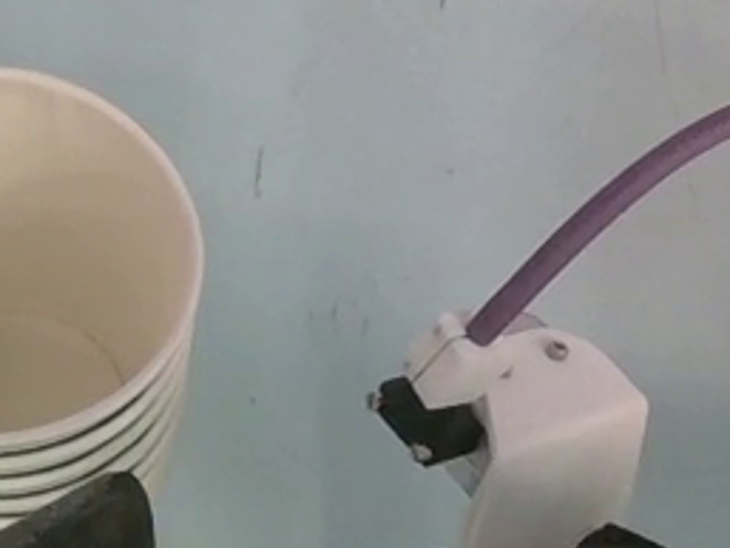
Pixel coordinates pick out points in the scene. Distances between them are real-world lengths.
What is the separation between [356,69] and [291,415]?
0.172 m

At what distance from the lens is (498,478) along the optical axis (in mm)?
284

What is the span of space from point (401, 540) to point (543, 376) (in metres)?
0.195

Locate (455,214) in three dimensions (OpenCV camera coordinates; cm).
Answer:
(4.2, -2.6, 54.5)

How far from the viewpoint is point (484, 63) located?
584 mm

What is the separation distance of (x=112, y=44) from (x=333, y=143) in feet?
0.335

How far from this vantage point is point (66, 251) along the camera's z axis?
338 millimetres

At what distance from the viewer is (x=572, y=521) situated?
30.6 cm

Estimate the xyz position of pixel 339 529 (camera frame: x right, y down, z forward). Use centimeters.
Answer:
(-0.9, 9.9, 47.0)

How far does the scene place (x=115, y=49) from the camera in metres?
0.546

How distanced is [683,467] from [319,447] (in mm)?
157

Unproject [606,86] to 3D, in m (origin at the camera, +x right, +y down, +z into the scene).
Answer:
(0.119, -0.091, 0.594)

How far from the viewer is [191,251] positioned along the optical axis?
0.916 feet

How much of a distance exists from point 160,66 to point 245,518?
0.666 ft

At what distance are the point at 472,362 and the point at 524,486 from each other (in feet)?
0.107

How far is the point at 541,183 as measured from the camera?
561 millimetres

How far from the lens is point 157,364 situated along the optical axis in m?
0.271

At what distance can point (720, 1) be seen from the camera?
2.089 ft
